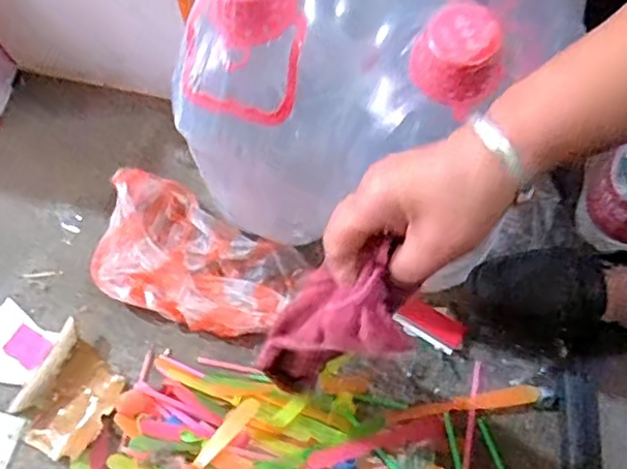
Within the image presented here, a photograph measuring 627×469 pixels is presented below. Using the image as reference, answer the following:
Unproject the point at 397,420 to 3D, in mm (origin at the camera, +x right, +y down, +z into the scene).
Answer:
(83, 185, 633)

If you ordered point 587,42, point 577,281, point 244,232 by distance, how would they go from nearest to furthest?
point 587,42, point 577,281, point 244,232

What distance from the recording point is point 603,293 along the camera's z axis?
63.2 cm

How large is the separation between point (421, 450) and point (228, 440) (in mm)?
189

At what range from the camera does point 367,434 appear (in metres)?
0.626

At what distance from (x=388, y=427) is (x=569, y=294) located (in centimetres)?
22.4

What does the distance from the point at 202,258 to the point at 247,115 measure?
0.253 m

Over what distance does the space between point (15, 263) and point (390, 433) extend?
46.2 centimetres

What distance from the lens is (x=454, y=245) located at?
32.1 centimetres

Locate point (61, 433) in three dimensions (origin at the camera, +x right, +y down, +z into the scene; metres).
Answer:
(-0.257, 0.203, 0.652)

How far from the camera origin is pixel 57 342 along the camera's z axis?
2.180ft

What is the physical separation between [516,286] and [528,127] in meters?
0.370

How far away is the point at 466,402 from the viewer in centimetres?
64.3

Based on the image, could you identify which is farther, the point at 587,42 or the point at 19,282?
the point at 19,282

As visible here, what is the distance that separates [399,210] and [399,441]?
14.79 inches

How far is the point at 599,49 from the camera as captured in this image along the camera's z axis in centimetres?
30.6

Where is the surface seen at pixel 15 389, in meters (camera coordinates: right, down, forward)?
(-0.315, 0.164, 0.675)

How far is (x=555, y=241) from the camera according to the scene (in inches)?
27.31

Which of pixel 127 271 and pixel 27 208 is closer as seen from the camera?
pixel 127 271

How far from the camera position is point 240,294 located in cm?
68.7

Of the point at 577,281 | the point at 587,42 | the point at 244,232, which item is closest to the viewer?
the point at 587,42

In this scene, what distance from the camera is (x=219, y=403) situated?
645 mm

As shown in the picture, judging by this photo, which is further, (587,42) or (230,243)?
(230,243)
